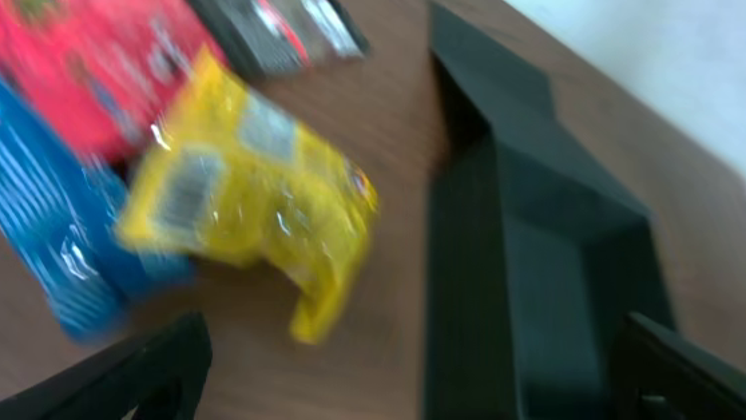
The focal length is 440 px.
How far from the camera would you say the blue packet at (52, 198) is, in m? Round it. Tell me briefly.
It's about 0.18 m away.

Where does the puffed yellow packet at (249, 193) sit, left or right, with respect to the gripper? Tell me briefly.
Left, judging by the image.

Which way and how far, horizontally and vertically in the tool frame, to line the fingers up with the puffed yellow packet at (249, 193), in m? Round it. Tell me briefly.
You'd move 0.08 m to the left and 0.03 m down.

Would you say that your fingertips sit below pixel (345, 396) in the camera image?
No.

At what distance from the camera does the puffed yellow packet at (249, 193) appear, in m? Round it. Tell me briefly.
0.21 m, roughly.

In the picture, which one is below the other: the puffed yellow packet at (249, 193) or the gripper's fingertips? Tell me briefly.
In the picture, the gripper's fingertips are below the puffed yellow packet at (249, 193).

